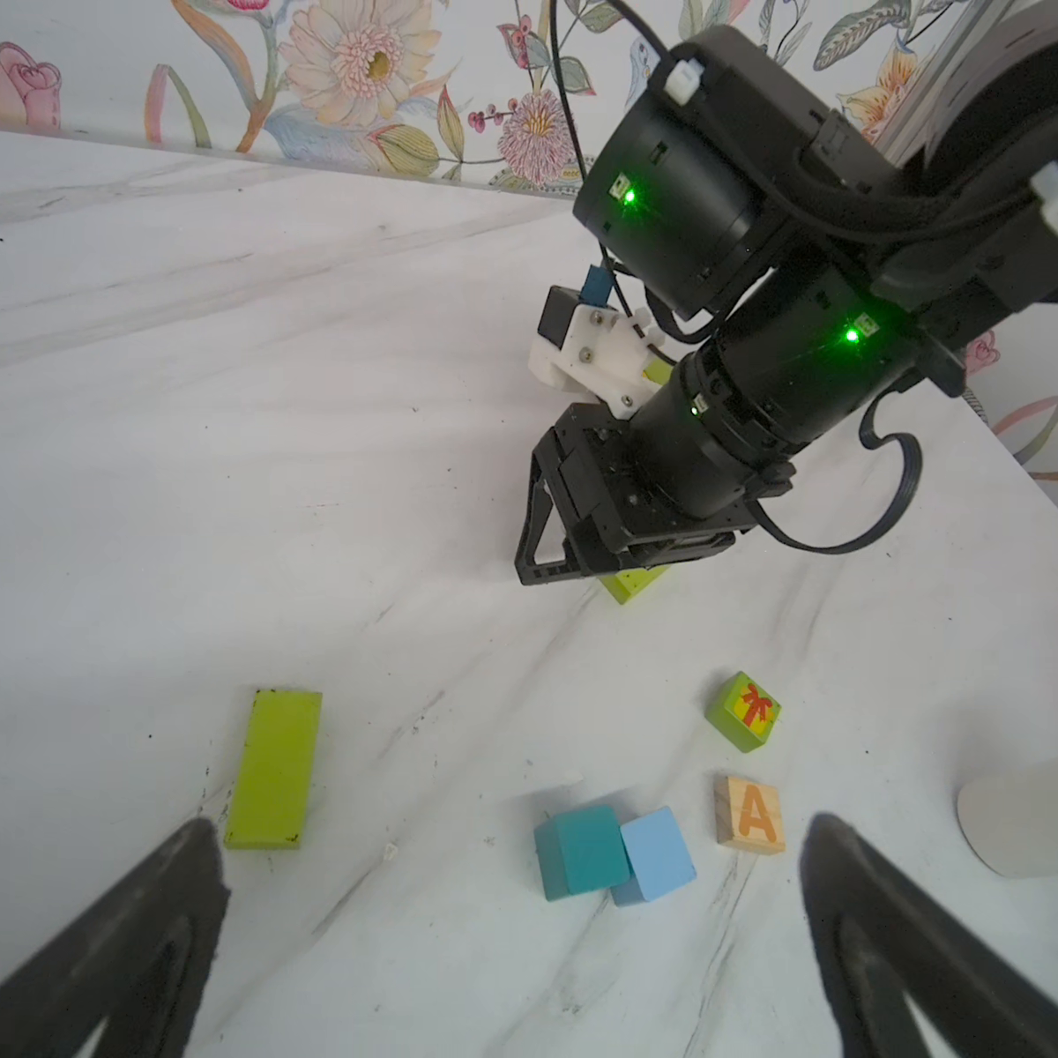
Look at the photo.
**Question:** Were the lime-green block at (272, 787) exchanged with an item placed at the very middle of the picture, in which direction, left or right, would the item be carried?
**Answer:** left

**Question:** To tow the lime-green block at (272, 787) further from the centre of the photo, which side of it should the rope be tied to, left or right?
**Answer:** left

